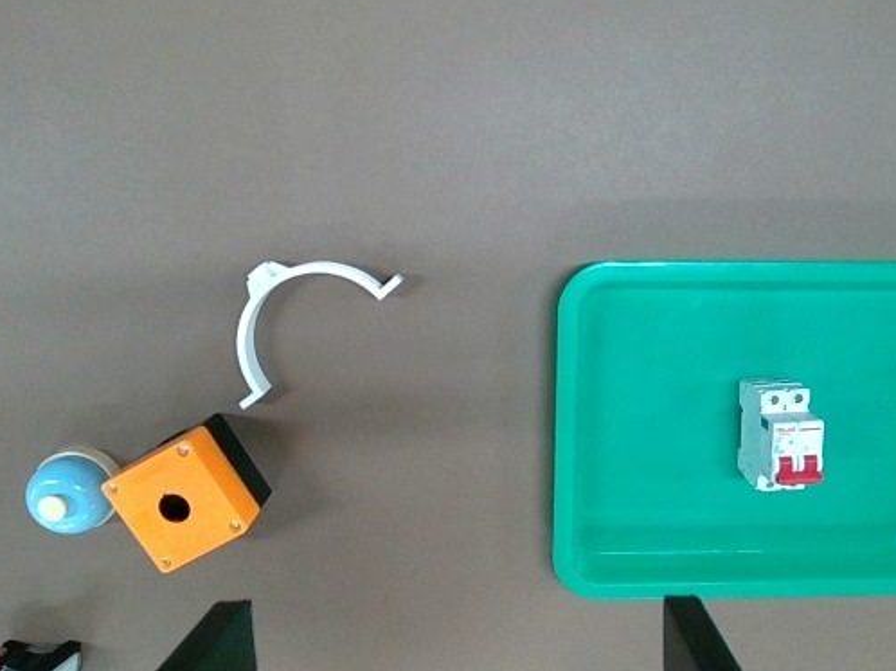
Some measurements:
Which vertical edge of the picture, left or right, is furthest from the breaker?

left

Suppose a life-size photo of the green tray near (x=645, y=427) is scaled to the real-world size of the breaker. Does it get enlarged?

no

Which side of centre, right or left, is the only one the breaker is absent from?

left

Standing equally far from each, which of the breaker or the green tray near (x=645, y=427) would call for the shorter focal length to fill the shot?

the green tray

